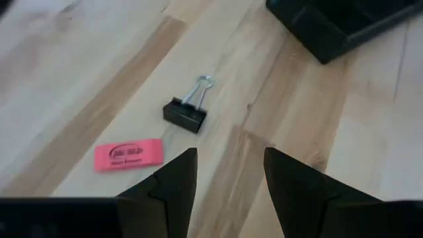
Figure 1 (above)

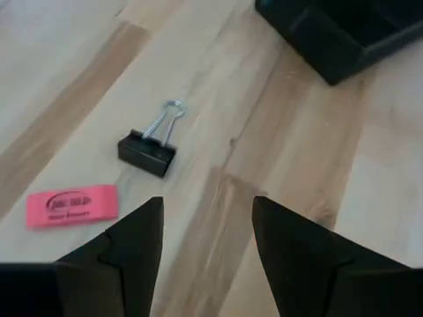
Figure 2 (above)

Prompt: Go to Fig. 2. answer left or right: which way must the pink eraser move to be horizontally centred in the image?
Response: right

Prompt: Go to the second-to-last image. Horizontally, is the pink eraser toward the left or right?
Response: left

